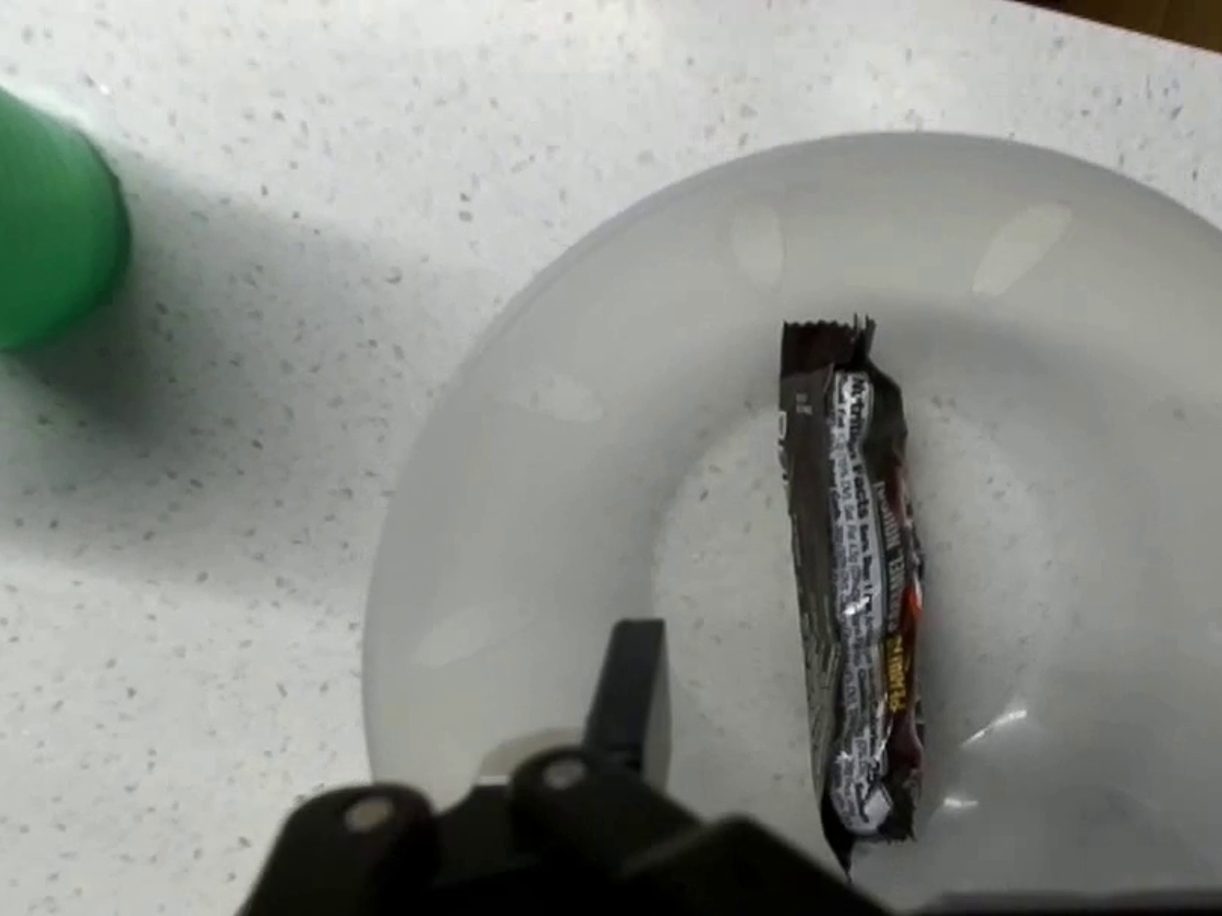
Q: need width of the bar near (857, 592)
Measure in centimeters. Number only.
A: 2.8
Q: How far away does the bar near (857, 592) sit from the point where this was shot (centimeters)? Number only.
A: 24.3
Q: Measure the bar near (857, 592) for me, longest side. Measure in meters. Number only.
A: 0.117
